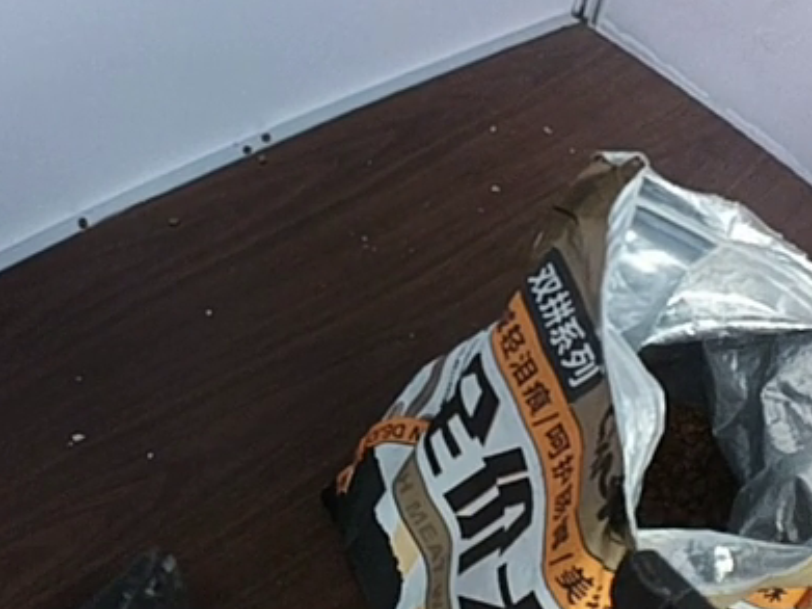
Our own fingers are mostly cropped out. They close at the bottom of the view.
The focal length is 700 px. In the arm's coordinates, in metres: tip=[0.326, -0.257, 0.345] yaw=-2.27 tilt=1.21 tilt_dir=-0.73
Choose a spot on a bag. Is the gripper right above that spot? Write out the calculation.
Bag: pixel (584, 439)
Where the gripper would land: below the picture
Gap right in the picture: about 0.059 m
Gap up in the picture: about 0.064 m
Picture right, in the arm's axes = (cos(yaw), sin(yaw)) = (cos(-2.27), sin(-2.27)) = (-0.644, -0.765)
Picture up, in the arm's axes = (-sin(yaw), cos(yaw)) = (0.765, -0.644)
Move = gap right * picture right + gap up * picture up = 0.059 * (-0.644, -0.765) + 0.064 * (0.765, -0.644) = (0.011, -0.086) m
New position = tip + move = (0.326, -0.257) + (0.011, -0.086) = (0.337, -0.343) m
Length of the move = sqrt(0.011^2 + (-0.086)^2) = 0.087 m
Lined up (within 0.02 m)? 0.087 >= 0.02, so no
